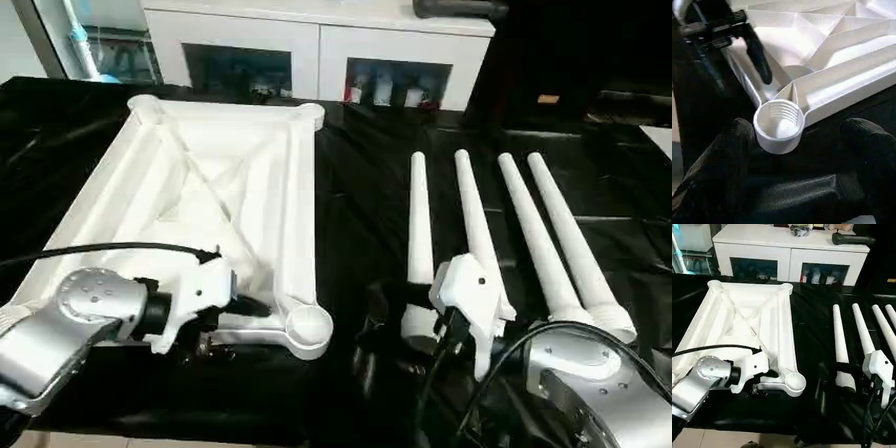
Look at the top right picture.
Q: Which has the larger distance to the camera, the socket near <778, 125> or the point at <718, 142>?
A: The socket near <778, 125>
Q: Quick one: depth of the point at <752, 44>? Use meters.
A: About 0.244 meters
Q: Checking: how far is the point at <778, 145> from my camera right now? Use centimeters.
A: About 18.8 centimeters
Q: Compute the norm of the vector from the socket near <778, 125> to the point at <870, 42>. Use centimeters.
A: About 28.0 centimeters
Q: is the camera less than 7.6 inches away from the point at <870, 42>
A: No
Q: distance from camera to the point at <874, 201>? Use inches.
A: About 2.9 inches
